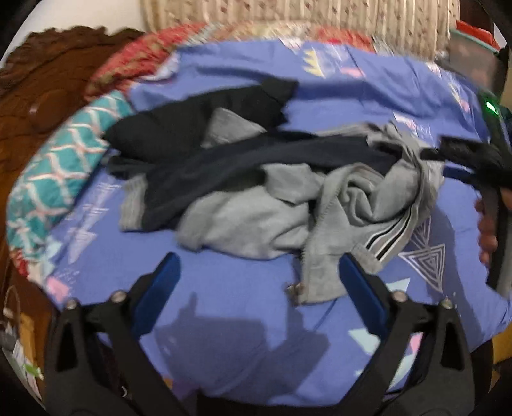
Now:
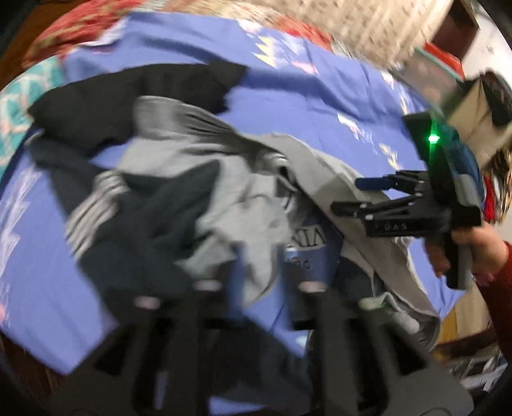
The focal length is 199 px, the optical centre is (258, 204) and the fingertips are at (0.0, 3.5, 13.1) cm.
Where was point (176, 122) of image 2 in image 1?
[248, 133]
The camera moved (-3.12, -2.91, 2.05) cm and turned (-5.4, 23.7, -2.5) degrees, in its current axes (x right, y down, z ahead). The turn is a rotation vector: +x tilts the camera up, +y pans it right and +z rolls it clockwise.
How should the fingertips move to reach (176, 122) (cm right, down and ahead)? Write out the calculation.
In image 1: (248, 133)
Lens distortion: too large to triangulate
Depth ≈ 25.5 cm
Right of the camera ≈ -12.1 cm
Down from the camera ≈ -12.1 cm
Offset = (right, down, depth) - fingertips = (-12.1, -12.1, 25.5) - (0.0, 3.5, 13.1) = (-12.1, -15.6, 12.4) cm
If I closed now, would that point be between the fingertips? no
